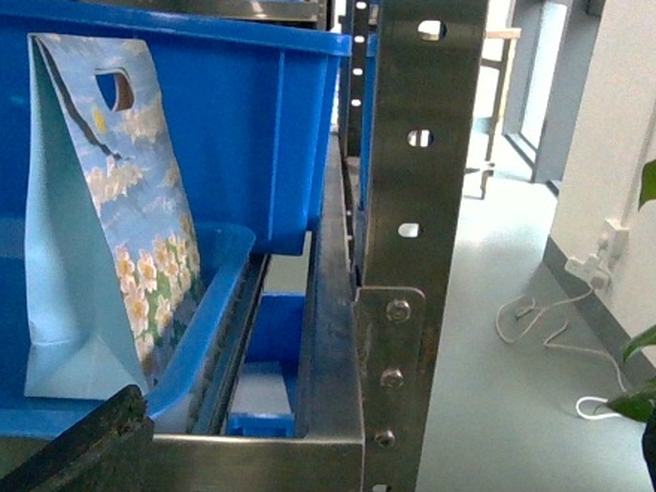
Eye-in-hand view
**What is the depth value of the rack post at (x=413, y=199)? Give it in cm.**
The z-distance from the camera to the rack post at (x=413, y=199) is 30.2 cm.

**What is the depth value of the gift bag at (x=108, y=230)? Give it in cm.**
The z-distance from the camera to the gift bag at (x=108, y=230) is 25.1 cm.

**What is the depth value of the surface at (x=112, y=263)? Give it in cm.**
The z-distance from the camera to the surface at (x=112, y=263) is 25.1 cm.

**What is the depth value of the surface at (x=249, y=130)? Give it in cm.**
The z-distance from the camera to the surface at (x=249, y=130) is 44.2 cm.

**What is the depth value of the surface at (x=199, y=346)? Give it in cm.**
The z-distance from the camera to the surface at (x=199, y=346) is 27.2 cm.

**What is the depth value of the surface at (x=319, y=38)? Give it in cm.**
The z-distance from the camera to the surface at (x=319, y=38) is 42.0 cm.

